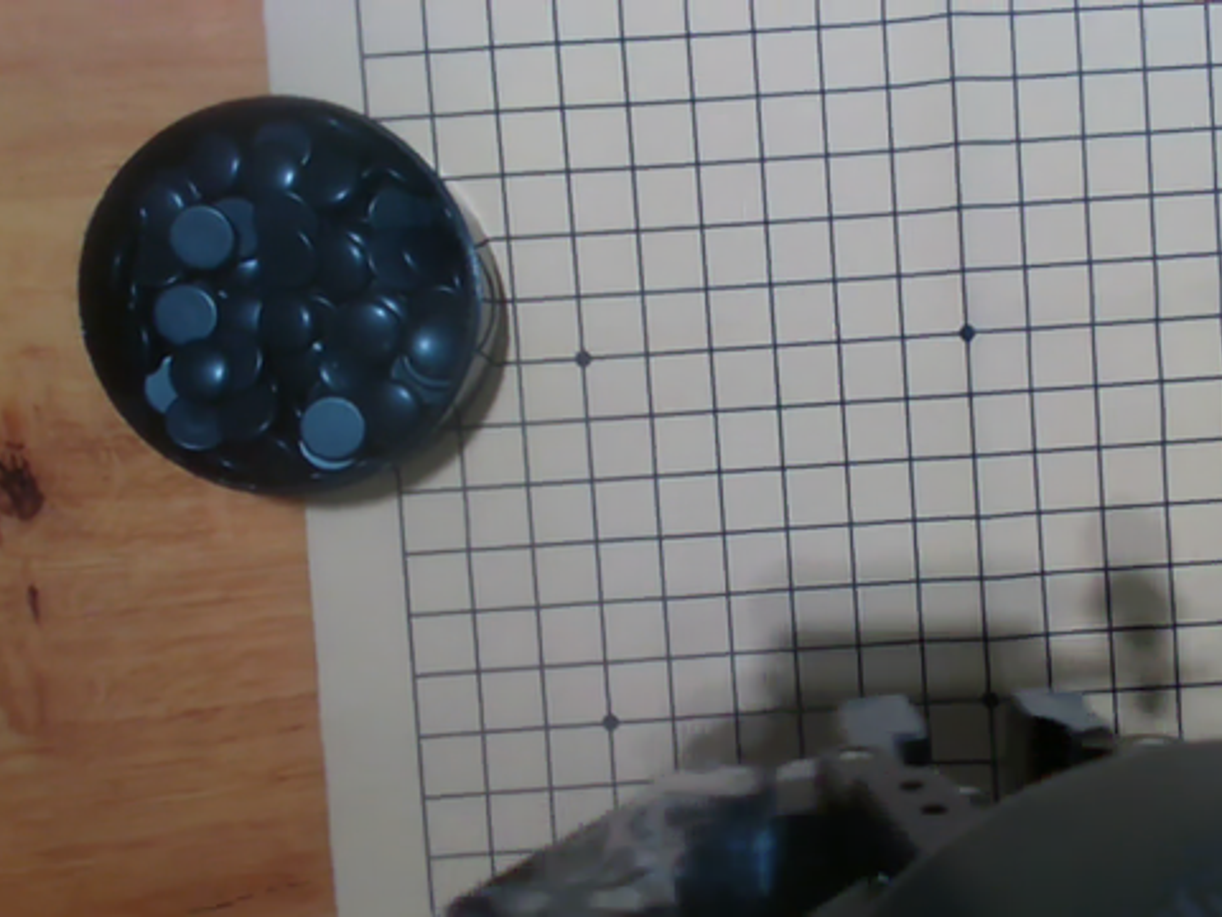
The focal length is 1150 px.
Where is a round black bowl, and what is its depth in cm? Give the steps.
Pixel: (288, 291)
Edge pixels: (179, 120), (382, 467)
Size in the image = sqrt((382 - 179)**2 + (467 - 120)**2) = 402 px
True size ~ 13.1 cm
Depth = focal length * true size / size in the image = 1150 * 13.1 / 402 = 37.5 cm
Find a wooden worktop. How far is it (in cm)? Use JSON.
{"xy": [85, 612], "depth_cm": 43.0}
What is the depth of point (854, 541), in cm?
42.8
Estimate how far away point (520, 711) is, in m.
0.43
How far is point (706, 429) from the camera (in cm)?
42.6
